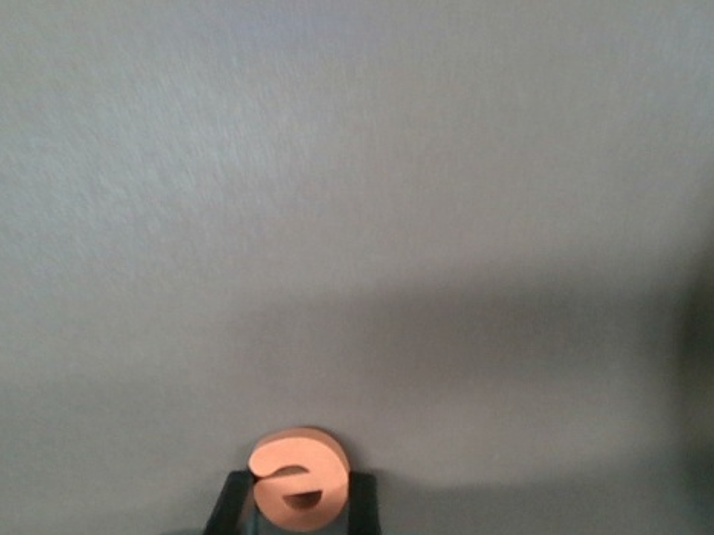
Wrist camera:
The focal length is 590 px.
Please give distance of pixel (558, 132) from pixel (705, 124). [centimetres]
Approx. 3.5 cm

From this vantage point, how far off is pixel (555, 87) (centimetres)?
Approx. 15.1 cm

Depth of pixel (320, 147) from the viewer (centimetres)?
Approx. 15.5 cm

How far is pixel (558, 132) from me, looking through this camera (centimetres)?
Approx. 15.1 cm

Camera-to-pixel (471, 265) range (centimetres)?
Approx. 15.4 cm

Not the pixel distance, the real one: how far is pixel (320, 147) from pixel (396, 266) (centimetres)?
Approx. 3.7 cm

